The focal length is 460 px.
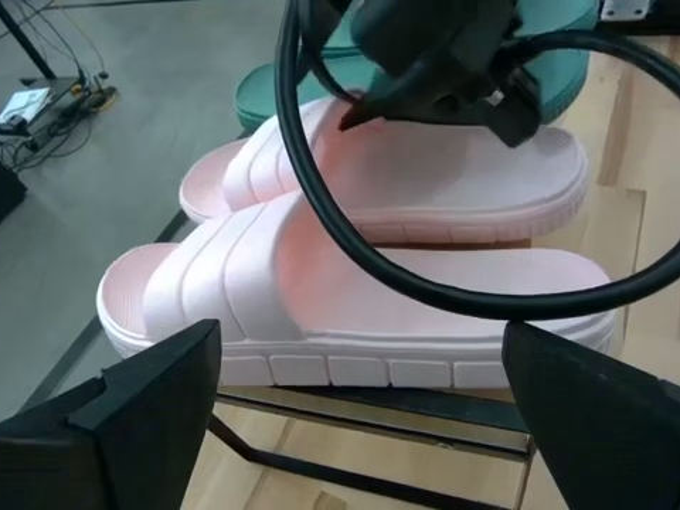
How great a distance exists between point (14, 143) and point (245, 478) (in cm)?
293.4

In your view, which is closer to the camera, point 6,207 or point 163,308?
point 163,308

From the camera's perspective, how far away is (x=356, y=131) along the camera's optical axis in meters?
0.299

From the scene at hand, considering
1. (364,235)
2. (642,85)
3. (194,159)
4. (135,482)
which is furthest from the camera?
(194,159)

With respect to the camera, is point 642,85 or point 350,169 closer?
point 350,169

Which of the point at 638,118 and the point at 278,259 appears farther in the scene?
the point at 638,118

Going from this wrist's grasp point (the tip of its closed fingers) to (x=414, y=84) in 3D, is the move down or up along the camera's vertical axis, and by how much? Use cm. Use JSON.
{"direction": "up", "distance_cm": 9.0}

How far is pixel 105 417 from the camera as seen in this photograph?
6.0cm

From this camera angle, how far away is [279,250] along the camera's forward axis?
7.82 inches

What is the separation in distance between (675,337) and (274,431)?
32.4 centimetres

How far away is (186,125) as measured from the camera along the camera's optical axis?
2.377 m

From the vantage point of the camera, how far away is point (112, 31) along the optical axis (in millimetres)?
3434

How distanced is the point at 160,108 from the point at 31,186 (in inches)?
31.40

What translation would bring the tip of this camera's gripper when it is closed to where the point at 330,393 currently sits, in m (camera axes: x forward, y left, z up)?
(0.085, 0.010, -0.039)

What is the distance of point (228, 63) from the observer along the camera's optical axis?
270.5 centimetres

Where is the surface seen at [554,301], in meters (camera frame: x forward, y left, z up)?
(0.109, -0.050, -0.011)

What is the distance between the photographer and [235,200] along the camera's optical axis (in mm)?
276

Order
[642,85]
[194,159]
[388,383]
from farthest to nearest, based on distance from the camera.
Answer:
1. [194,159]
2. [642,85]
3. [388,383]

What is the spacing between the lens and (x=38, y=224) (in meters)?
2.128

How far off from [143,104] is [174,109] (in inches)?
10.43

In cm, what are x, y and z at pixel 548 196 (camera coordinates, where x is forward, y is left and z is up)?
(23.6, -10.5, 3.0)

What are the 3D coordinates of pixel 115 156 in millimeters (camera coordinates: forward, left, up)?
(2342, 1173, 513)

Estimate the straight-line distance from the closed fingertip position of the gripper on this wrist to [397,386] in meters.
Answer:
0.086

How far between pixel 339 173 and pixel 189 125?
2.321 m

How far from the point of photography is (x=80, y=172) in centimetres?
233.3

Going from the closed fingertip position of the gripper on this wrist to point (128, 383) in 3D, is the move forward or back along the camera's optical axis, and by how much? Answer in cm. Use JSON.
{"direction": "back", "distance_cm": 3.9}

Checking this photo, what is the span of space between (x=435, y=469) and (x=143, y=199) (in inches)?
79.70
